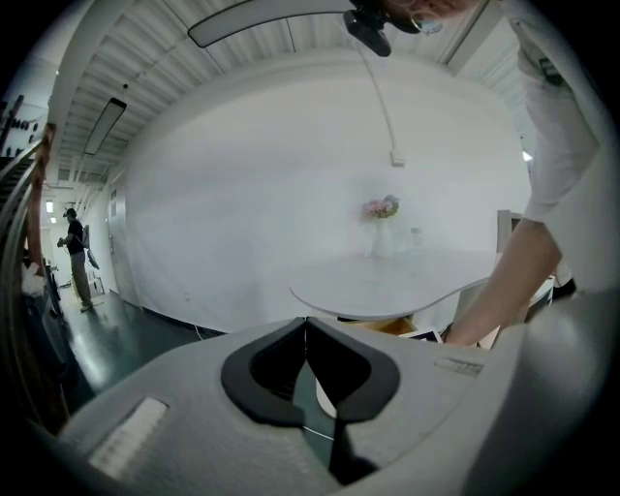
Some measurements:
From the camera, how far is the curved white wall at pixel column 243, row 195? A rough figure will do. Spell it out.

Nine hundred thirty-three millimetres

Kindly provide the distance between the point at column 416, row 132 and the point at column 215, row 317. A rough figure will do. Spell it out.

Two thousand one hundred thirty-five millimetres

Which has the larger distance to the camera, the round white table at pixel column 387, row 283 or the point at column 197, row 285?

The point at column 197, row 285

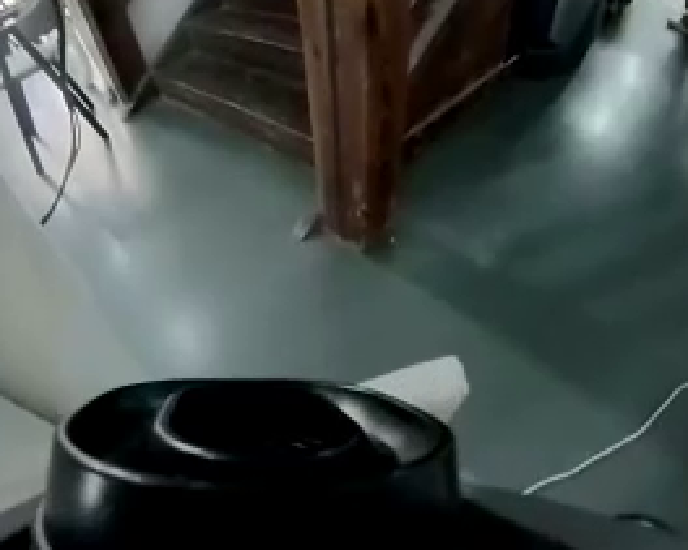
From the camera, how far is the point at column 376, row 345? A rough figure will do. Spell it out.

One thousand nine millimetres

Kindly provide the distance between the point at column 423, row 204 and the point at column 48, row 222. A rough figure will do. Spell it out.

One thousand four hundred eighty-one millimetres

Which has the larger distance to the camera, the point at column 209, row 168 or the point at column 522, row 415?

The point at column 209, row 168

